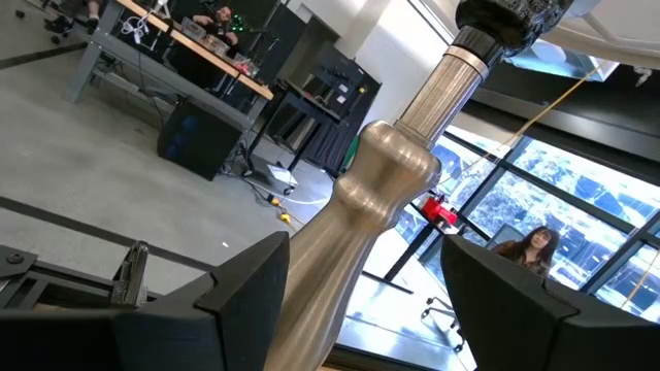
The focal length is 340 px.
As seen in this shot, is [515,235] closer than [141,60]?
No

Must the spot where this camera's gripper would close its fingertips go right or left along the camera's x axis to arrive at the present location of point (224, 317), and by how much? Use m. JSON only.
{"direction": "left", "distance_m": 0.030}

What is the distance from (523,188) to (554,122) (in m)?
0.753

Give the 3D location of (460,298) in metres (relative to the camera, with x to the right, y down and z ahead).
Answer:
(0.035, 0.030, 0.092)

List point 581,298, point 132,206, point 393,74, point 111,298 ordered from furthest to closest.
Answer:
point 393,74 → point 132,206 → point 111,298 → point 581,298

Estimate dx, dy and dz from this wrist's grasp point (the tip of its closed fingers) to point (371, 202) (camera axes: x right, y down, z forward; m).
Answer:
(0.006, -0.013, 0.028)

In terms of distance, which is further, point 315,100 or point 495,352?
point 315,100

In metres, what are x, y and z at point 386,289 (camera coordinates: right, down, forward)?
(0.477, 0.900, 2.992)

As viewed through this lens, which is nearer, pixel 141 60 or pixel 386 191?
pixel 386 191

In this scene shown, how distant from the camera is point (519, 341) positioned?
0.068 meters

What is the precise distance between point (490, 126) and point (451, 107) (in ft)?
14.631

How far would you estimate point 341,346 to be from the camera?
1.257ft

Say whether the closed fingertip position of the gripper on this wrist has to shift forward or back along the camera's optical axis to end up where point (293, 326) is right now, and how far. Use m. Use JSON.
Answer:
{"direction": "forward", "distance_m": 0.033}

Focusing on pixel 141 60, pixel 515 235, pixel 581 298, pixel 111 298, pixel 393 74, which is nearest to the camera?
pixel 581 298

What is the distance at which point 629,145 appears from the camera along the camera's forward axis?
9.373 ft

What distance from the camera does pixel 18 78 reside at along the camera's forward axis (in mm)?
2161

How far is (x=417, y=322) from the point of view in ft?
9.171

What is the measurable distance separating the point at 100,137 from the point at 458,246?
2638 mm

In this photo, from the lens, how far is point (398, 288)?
10.440ft

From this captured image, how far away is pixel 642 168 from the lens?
113.40 inches

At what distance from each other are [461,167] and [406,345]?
8.411ft

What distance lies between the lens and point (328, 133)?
3.711 metres

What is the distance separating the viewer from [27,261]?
242 mm

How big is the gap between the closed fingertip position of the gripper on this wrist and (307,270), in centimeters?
4.3

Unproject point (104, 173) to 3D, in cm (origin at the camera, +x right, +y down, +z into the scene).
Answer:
(-129.9, -8.6, 188.2)

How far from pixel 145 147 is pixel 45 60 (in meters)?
1.172

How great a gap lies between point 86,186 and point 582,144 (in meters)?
4.124
